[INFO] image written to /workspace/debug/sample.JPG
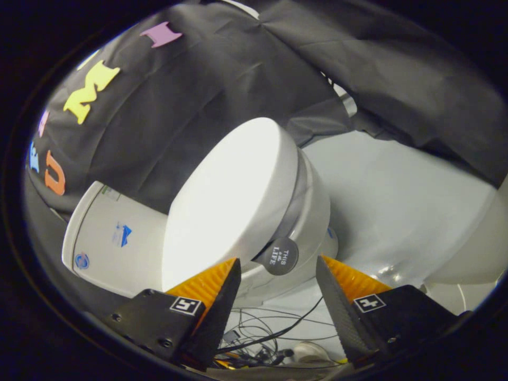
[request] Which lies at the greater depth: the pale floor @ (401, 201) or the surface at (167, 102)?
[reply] The surface at (167, 102).
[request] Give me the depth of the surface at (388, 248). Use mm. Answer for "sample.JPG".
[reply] Maybe 315 millimetres.
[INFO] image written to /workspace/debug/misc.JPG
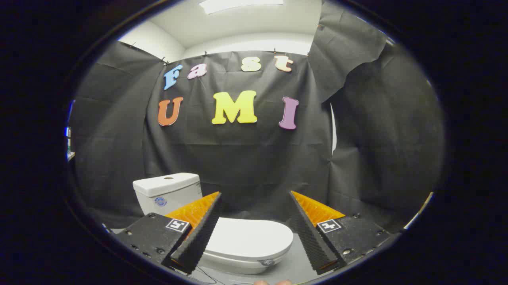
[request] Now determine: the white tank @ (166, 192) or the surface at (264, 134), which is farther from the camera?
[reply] The more distant is the surface at (264, 134).
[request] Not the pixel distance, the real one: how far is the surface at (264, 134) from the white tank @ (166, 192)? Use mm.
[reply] I get 872 millimetres.
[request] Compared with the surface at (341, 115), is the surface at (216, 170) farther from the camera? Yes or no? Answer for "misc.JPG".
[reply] Yes.
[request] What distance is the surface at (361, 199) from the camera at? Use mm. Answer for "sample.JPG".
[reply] 467 millimetres from the camera.
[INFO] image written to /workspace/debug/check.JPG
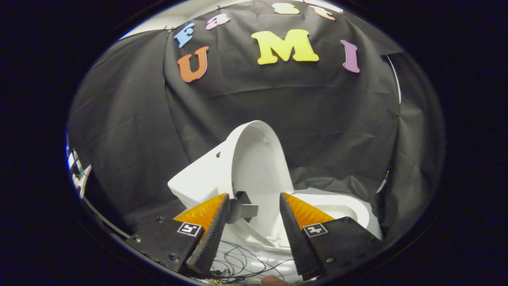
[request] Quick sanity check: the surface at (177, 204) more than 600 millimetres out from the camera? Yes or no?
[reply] Yes.
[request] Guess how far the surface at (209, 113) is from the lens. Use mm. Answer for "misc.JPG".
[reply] Estimated at 1043 millimetres.
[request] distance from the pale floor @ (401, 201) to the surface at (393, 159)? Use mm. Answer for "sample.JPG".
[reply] They're about 198 millimetres apart.
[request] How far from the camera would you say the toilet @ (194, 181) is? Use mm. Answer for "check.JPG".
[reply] Looks like 217 millimetres.
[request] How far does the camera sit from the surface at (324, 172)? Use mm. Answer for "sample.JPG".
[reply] It's roughly 651 millimetres from the lens.
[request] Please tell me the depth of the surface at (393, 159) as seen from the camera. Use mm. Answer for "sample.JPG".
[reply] It's roughly 445 millimetres from the lens.
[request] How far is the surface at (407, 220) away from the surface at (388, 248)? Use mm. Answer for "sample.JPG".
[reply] That's roughly 105 millimetres.
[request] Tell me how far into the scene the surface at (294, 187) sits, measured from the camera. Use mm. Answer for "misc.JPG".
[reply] The camera is 1060 millimetres from the surface at (294, 187).
